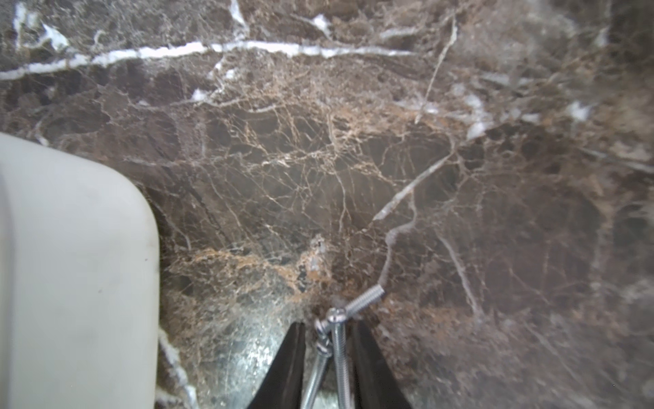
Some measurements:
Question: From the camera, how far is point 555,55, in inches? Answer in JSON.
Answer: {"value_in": 4.1}

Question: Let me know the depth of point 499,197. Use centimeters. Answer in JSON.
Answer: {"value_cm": 10.3}

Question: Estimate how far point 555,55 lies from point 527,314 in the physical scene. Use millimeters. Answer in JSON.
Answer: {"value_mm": 109}

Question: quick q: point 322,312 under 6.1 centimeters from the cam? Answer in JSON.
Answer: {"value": false}

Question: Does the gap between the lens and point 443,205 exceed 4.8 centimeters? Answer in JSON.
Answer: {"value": true}

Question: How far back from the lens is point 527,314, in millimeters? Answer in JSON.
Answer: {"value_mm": 99}

